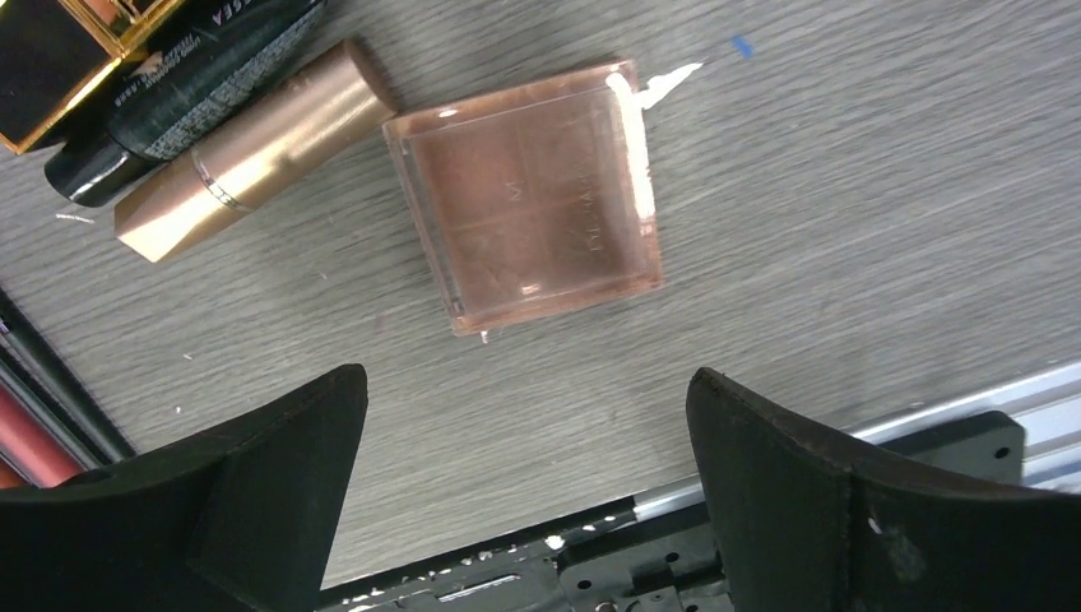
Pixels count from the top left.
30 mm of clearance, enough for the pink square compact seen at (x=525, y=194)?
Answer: nope
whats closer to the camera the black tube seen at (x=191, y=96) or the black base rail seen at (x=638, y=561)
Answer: the black tube
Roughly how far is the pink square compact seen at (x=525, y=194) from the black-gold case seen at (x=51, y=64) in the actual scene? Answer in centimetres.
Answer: ~11.1 cm
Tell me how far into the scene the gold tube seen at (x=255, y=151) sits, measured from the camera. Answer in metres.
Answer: ~0.135 m
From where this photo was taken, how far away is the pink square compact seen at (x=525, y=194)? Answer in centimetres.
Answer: ~15.4 cm
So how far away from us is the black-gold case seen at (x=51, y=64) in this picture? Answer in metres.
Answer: ~0.120 m
